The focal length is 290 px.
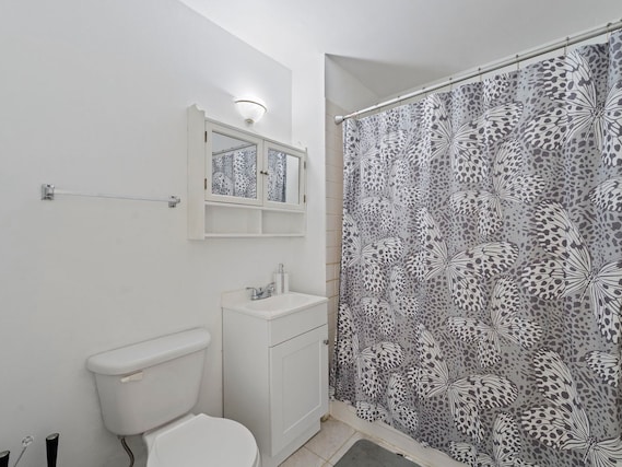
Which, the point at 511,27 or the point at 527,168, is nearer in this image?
the point at 527,168

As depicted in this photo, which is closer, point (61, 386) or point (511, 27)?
point (61, 386)

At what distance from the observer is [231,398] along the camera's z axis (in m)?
1.68

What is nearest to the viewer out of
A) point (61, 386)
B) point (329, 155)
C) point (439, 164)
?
point (61, 386)

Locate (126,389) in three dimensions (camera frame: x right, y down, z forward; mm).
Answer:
(-733, 623, 1202)

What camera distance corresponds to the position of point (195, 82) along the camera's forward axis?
1637 mm

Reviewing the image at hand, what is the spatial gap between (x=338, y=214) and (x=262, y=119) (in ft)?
2.71

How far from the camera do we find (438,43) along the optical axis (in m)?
1.81

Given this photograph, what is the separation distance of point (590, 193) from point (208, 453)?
1.81 meters

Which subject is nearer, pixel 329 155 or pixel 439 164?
pixel 439 164

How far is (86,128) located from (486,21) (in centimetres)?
211

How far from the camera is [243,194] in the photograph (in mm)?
1740

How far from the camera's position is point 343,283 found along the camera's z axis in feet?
6.37

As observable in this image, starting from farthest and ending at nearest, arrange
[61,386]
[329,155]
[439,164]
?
[329,155], [439,164], [61,386]

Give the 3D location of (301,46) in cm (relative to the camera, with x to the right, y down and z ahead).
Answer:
(-6, -124, 193)

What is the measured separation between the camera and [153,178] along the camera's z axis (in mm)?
1474

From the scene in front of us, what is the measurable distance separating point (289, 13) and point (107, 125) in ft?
3.64

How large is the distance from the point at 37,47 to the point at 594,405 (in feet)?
8.39

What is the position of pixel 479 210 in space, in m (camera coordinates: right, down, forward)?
(0.82, -0.11, 1.38)

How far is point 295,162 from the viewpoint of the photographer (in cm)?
201

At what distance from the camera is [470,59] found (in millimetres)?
1976

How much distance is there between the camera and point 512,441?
1279mm

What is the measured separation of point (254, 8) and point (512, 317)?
205 centimetres
